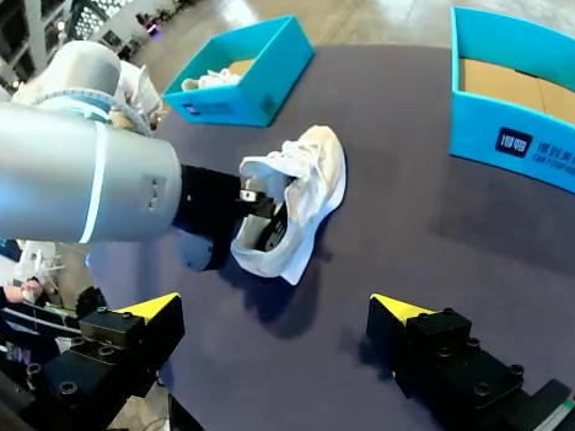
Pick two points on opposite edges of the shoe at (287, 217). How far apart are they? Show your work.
Actual size ~ 21.1 cm
Opposite edges: (281, 275), (297, 141)
Size in pixels = sqrt((297 - 281)**2 + (275 - 141)**2) = 135 px
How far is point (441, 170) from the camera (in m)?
0.36
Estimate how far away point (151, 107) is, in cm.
204.1
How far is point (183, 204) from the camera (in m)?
0.23
